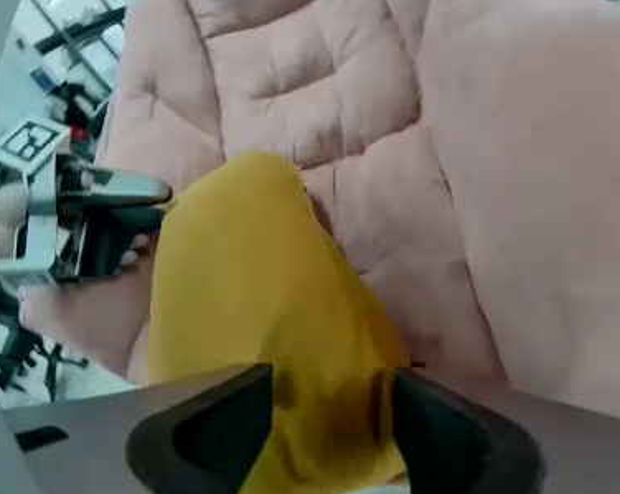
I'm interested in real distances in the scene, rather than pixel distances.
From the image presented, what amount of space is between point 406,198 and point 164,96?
1.468 ft

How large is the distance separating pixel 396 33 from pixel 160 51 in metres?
0.412

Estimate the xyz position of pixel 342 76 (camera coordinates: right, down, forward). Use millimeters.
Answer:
(47, -267, 343)

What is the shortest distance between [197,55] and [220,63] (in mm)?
50

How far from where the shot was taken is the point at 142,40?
0.344 metres

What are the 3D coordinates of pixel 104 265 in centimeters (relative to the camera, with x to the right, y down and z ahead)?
(-21.6, 2.0, 22.5)

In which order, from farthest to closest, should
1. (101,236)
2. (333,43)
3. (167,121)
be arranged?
(167,121) → (333,43) → (101,236)

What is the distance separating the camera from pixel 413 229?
0.229 m

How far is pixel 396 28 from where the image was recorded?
27.2 centimetres

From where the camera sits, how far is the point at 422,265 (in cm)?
20.1

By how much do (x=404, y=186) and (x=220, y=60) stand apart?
0.426 m

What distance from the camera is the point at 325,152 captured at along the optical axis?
397mm

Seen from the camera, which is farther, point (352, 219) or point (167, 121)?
point (167, 121)

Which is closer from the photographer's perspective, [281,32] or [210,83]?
[281,32]

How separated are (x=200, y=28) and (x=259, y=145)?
0.947 ft

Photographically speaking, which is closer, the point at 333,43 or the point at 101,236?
the point at 101,236

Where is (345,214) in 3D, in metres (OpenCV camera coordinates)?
(0.047, -0.043, 0.331)

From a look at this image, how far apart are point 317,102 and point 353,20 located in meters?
0.142

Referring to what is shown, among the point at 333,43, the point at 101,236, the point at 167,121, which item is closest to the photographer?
the point at 101,236

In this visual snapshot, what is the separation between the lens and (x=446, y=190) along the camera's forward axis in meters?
0.219

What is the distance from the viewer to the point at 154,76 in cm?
36.2

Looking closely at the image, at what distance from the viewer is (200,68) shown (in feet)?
1.304

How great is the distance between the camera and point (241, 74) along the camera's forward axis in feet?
1.305
